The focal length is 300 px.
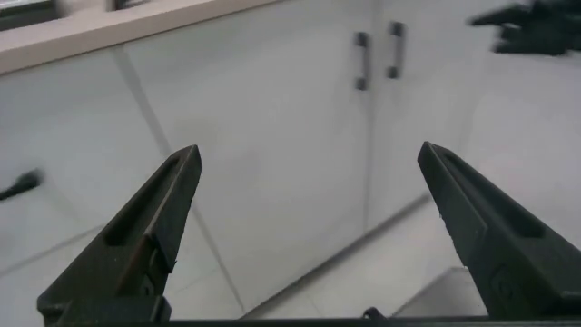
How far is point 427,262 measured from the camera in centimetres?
92.0

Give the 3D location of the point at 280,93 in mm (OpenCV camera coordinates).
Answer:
(-14, -118, 474)

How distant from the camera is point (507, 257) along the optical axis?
7.9 cm

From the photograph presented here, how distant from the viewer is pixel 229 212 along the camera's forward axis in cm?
54.7

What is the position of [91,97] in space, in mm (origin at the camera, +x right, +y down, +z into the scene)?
(-228, -80, 338)

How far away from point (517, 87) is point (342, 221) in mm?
542

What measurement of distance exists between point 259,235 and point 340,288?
1.298ft

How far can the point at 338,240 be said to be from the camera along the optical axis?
81.5cm

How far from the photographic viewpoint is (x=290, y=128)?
52.1 centimetres

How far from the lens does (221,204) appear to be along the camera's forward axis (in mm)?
528

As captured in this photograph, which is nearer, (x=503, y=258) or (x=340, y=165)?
(x=503, y=258)

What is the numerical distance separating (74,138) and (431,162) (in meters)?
0.393

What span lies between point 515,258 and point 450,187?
1.28 inches

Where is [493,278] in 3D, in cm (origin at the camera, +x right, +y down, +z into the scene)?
(5.8, 3.2, 8.4)

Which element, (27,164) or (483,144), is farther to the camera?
(483,144)

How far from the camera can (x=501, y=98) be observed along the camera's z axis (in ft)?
2.485

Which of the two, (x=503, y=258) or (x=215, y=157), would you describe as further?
(x=215, y=157)

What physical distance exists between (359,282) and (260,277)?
0.340m

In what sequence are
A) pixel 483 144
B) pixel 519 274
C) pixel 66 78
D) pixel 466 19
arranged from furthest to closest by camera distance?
pixel 483 144
pixel 466 19
pixel 66 78
pixel 519 274

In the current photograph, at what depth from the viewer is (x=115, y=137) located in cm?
37.6

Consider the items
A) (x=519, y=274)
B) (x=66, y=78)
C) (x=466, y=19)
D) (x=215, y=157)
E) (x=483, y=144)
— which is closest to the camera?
(x=519, y=274)

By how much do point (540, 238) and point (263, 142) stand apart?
44.6 centimetres

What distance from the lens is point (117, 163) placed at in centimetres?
39.4
